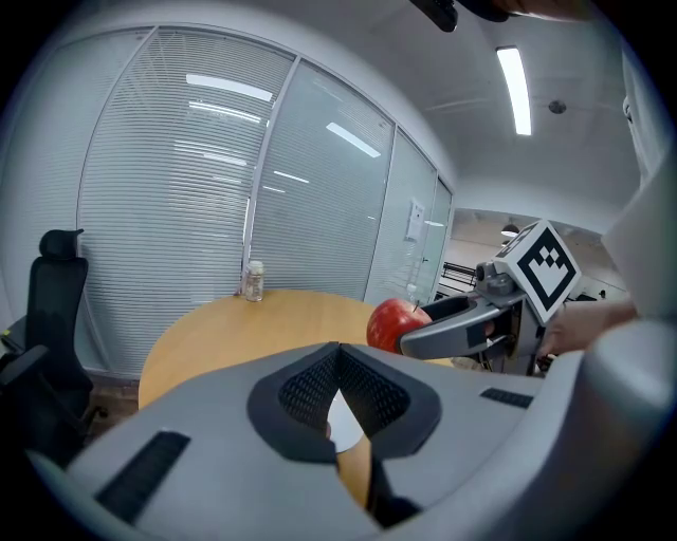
Operator: Please give distance of the apple at 396,324 from the point at 344,188. Roughly is fine. Don't use digits.
Robot: One thousand one hundred sixty-three millimetres.
Operator: Checking: how far is the apple at 396,324 from my camera right now? Roughly is fine. Don't use digits.
Robot: One hundred forty-nine millimetres.
Operator: Report the depth value at the point at 344,188. Roughly is fine. Don't use digits.
Robot: One thousand one hundred twelve millimetres.
Operator: If you stretched a string from the point at 414,138 straight to the point at 333,299, how long would it be? Roughly is fine. Don't use digits.
Robot: Two thousand twenty-seven millimetres.
Operator: depth from camera for the point at 333,299
Roughly is fine. Don't use digits.
Robot: Eight hundred seventy-eight millimetres.
